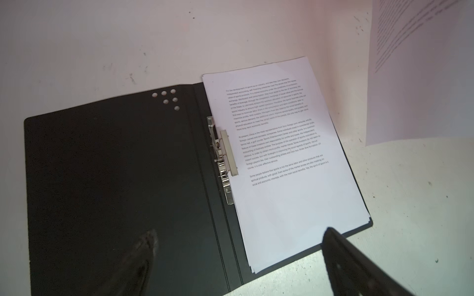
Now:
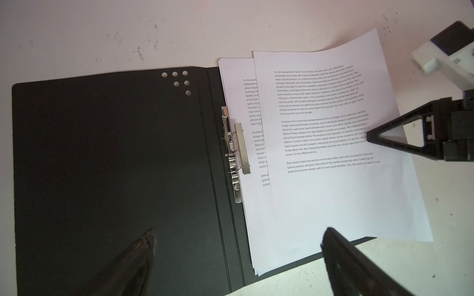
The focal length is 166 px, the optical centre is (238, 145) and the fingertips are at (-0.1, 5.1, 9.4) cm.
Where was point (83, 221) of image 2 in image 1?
[89, 234]
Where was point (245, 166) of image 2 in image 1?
[233, 169]
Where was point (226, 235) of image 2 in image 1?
[221, 237]
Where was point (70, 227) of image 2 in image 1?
[77, 240]
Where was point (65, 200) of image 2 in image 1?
[72, 217]
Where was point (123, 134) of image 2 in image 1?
[121, 152]
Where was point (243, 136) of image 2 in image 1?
[228, 141]
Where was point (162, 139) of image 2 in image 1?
[156, 153]
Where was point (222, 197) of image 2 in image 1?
[214, 201]
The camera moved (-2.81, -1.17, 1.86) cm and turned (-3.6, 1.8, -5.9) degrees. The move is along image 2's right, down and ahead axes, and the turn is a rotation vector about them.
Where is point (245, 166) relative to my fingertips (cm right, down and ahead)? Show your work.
Same point in image 1: (233, 169)
Lens distortion: small
With the camera's turn undone = (233, 169) rotated by (3.6, -1.8, 5.9) degrees = (226, 158)
Parallax in x = 226 - 245 = -19 px
Pixels from centre = 226 - 238 = -12 px
Depth = (focal length · move right - pixels from centre · move ahead) / parallax = (166 · (-2.81) - (-12) · 1.86) / (-19) = (-466.46 - (-22.32)) / (-19) = -444.14 / (-19) = 23.4 cm
Right of the camera ≈ 1.0 cm
Down from the camera ≈ 2.8 cm
Offset = (right, down, depth) - fingertips = (1.0, 2.8, 23.4) - (-0.1, 5.1, 9.4) = (1.1, -2.3, 14.0) cm
Between the fingers? no
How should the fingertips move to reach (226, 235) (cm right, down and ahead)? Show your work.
Same point in image 1: (221, 237)
Lens distortion: small
With the camera's turn undone = (221, 237) rotated by (3.6, -1.8, 5.9) degrees = (208, 222)
Parallax in x = 208 - 226 = -18 px
Pixels from centre = 208 - 238 = -30 px
Depth = (focal length · move right - pixels from centre · move ahead) / parallax = (166 · (-2.81) - (-30) · 1.86) / (-18) = (-466.46 - (-55.8)) / (-18) = -410.66 / (-18) = 22.8 cm
Right of the camera ≈ -1.7 cm
Down from the camera ≈ 11.7 cm
Offset = (right, down, depth) - fingertips = (-1.7, 11.7, 22.8) - (-0.1, 5.1, 9.4) = (-1.6, 6.6, 13.4) cm
Between the fingers? no
